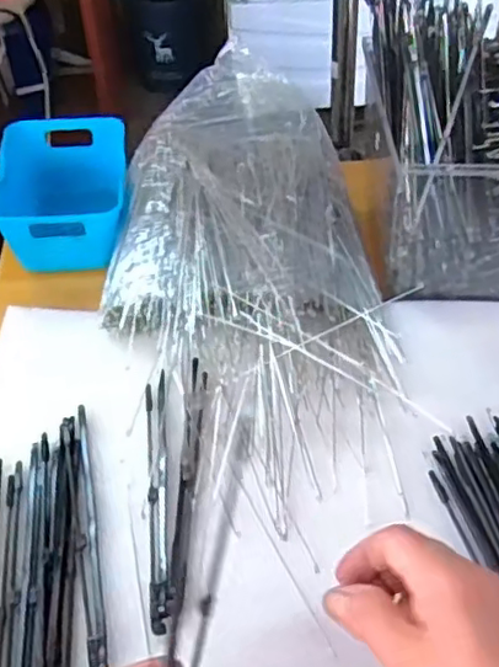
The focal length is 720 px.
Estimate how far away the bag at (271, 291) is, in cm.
54.7
